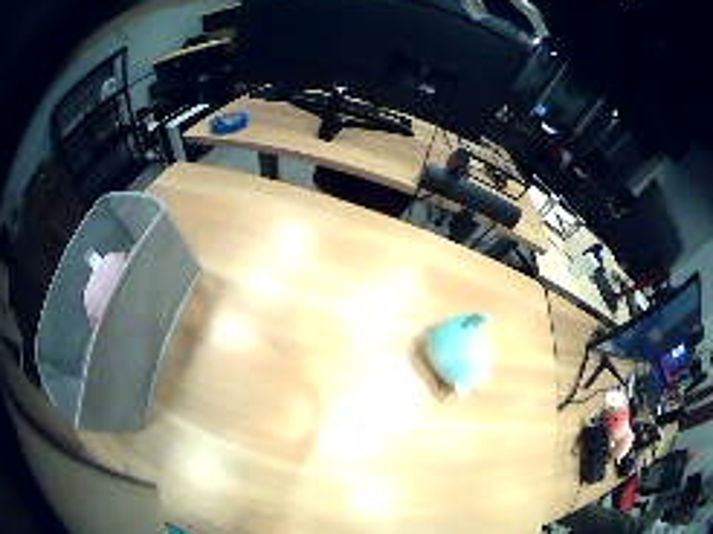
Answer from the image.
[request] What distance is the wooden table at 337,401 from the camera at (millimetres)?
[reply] The depth is 307mm.
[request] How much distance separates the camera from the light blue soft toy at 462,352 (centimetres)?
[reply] Depth: 31.3cm.
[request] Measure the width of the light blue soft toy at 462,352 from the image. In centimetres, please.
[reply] Around 10.3cm across.
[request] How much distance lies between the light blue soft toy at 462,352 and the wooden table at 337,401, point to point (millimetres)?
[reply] approx 206mm
